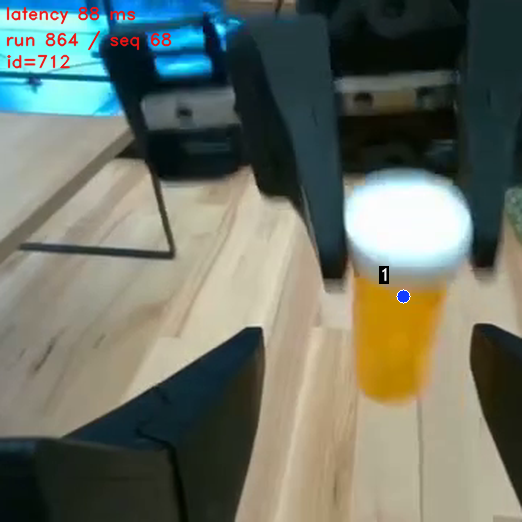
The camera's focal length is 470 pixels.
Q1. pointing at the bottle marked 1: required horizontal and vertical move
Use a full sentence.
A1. Along its own axes, the gripper should go toward the bottle marked 1 by 0.7cm to the right and 1.4cm up.

